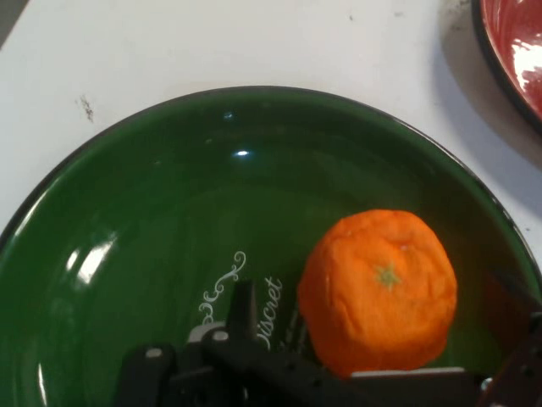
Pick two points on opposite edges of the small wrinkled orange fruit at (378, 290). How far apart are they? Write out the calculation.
Real size ≈ 6.3 cm
Edges: (298, 299), (457, 282)
Size in pixels = sqrt((457 - 298)^2 + (299 - 282)^2) = 160 px
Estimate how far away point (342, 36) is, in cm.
30.5
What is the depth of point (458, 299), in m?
0.224
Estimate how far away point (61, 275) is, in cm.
21.9
